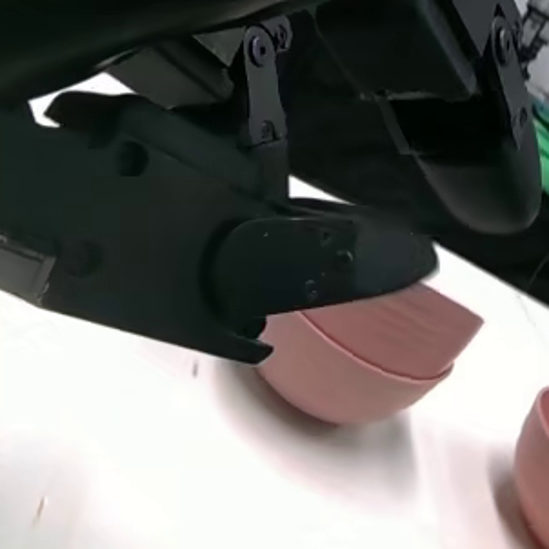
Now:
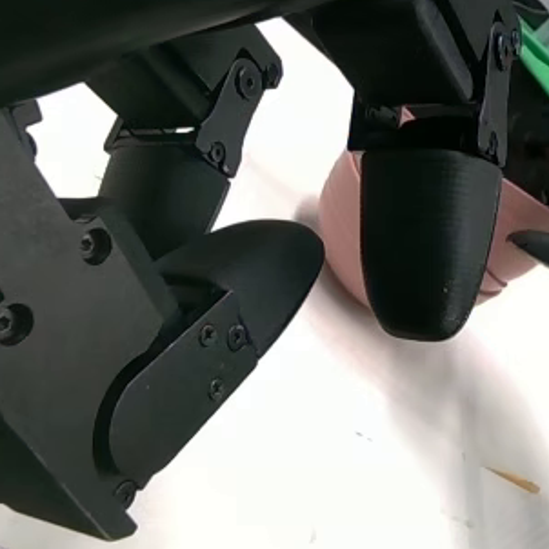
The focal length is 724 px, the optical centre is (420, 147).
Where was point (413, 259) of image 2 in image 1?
moved
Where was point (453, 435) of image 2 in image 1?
[433, 532]
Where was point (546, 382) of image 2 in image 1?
hidden
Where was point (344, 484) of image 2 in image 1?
out of view
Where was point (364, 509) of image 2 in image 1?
out of view
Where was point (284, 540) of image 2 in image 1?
out of view
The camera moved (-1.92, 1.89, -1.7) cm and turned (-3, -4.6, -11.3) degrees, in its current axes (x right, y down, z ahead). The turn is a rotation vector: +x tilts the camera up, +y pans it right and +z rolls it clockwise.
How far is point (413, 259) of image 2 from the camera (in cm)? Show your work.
Same point in image 1: it moved, so can't triangulate
Depth by eye ≈ 14.0 cm
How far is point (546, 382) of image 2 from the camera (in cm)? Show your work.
Same point in image 1: hidden, so can't triangulate
Depth by eye ≈ 50.8 cm
